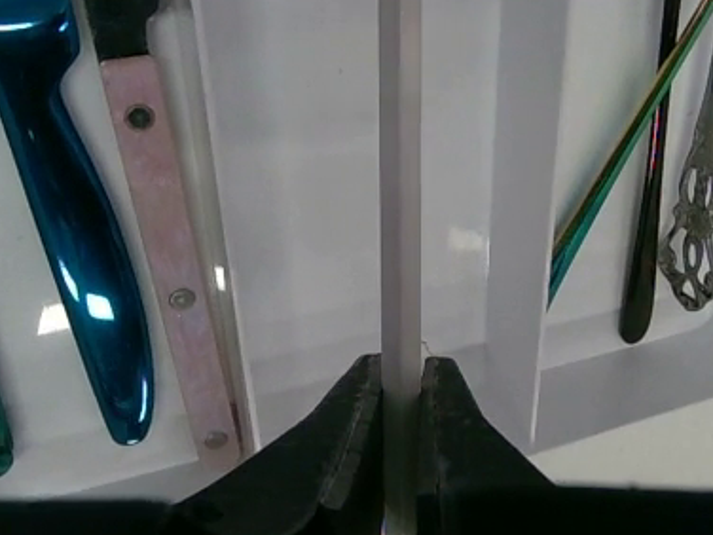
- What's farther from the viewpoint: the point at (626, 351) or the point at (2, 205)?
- The point at (626, 351)
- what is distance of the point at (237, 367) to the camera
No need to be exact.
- 20 cm
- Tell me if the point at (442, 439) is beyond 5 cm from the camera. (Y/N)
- Y
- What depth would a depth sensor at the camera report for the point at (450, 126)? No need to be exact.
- 20 cm
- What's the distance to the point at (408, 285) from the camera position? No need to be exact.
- 12 cm
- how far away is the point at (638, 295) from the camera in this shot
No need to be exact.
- 24 cm
